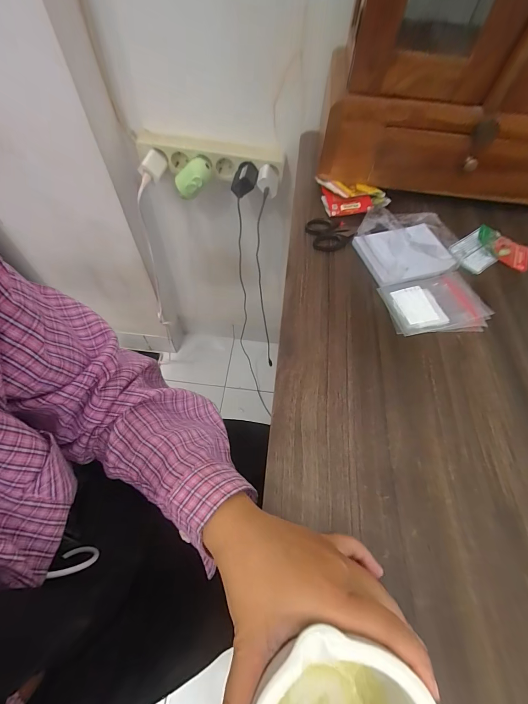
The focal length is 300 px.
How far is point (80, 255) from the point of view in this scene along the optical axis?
0.750 meters

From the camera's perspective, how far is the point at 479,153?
0.388m

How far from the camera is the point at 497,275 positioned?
0.395m

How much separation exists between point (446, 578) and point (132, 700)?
355 millimetres

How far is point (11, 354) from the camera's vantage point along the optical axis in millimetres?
190

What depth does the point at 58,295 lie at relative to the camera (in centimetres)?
27.0

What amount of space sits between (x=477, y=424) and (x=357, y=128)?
372 mm

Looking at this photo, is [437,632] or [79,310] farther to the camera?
[79,310]

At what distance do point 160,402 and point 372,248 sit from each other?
11.98 inches

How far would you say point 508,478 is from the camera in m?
0.261

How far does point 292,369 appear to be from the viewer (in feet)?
1.005

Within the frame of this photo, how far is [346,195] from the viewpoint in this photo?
0.434 meters

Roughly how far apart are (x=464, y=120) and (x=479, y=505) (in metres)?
0.437

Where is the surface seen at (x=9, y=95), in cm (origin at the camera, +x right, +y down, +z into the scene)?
(-42.3, -42.7, 50.4)

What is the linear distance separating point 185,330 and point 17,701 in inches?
39.88

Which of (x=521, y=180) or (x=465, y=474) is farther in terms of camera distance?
(x=521, y=180)

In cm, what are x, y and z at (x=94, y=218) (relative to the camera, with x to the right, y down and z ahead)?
(-38.1, -30.0, 68.0)

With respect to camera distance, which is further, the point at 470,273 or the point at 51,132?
the point at 51,132

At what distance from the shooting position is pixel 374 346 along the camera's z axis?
0.331 meters

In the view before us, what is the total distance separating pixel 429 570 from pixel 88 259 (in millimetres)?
869

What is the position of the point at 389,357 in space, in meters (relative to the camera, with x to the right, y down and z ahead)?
(0.134, 0.006, 0.324)

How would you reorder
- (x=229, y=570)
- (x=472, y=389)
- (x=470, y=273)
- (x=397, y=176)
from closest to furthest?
(x=229, y=570) < (x=472, y=389) < (x=470, y=273) < (x=397, y=176)

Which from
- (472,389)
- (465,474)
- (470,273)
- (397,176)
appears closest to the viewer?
(465,474)
